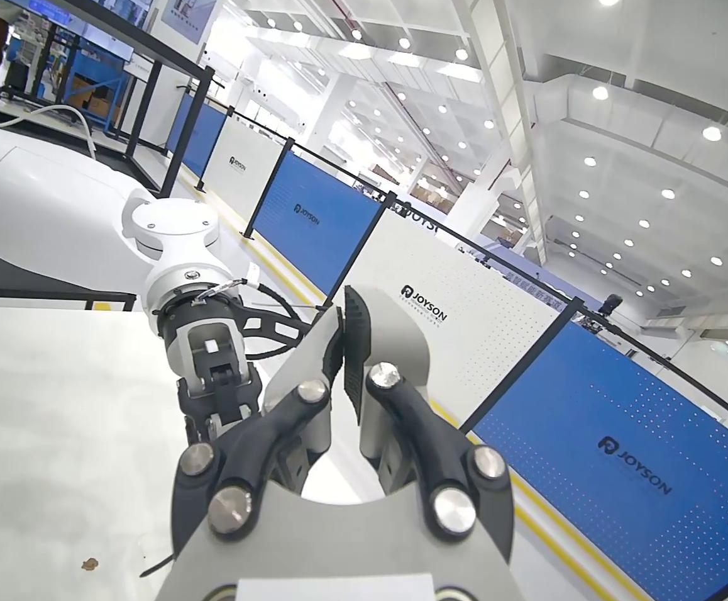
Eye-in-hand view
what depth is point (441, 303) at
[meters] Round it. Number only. 1.43
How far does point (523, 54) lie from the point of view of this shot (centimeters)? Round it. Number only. 247
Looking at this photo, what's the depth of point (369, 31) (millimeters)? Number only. 3011
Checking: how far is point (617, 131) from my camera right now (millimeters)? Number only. 2639
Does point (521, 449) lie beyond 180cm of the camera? No.
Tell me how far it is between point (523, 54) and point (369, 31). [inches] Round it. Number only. 65
